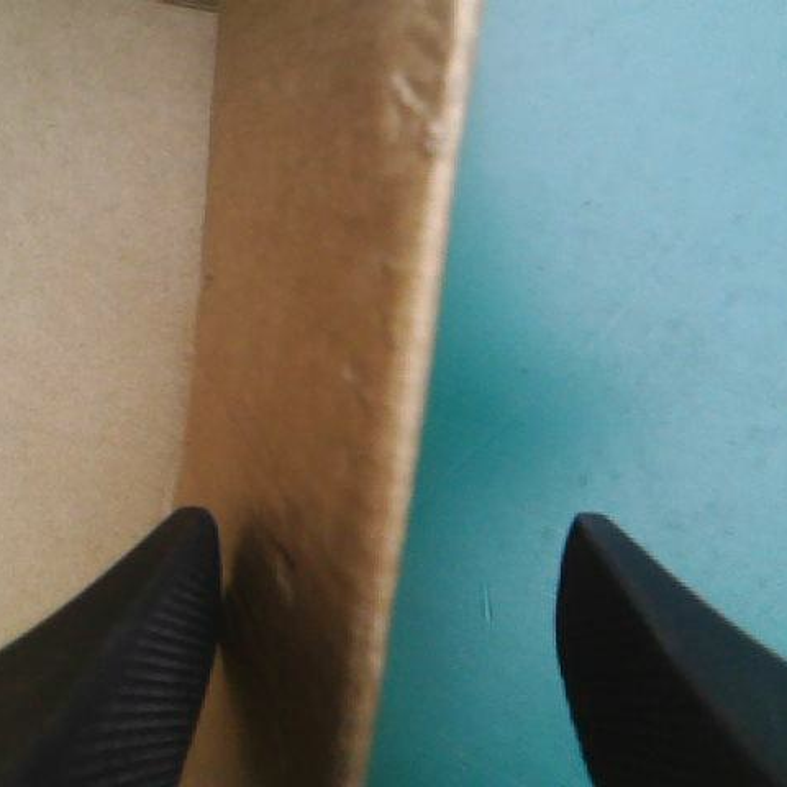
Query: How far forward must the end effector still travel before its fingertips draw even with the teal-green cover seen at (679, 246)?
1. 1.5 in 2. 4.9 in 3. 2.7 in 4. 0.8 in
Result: 3
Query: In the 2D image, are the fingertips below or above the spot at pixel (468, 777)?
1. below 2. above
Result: 2
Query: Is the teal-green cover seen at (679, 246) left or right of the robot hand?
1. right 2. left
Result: 1
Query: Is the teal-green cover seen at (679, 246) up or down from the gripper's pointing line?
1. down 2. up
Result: 2
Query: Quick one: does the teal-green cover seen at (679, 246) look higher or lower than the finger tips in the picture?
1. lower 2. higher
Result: 2
